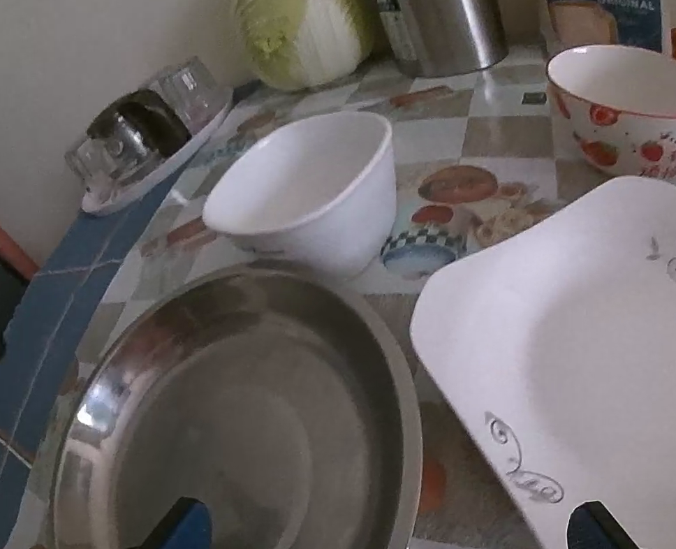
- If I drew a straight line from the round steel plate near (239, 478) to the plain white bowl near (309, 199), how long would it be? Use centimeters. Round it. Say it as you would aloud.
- Twenty centimetres
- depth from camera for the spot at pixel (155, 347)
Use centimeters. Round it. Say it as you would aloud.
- Twenty-six centimetres
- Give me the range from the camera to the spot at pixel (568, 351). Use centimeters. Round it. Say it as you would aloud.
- Seventeen centimetres
